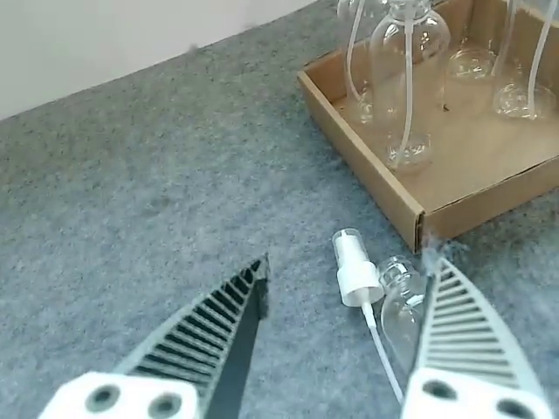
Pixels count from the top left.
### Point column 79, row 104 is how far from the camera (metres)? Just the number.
0.418

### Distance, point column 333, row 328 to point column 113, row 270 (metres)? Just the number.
0.160

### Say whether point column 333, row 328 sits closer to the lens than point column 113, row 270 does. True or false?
True

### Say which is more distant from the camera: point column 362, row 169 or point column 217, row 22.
point column 217, row 22

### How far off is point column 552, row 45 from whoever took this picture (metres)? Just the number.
0.255

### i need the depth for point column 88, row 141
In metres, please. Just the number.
0.375

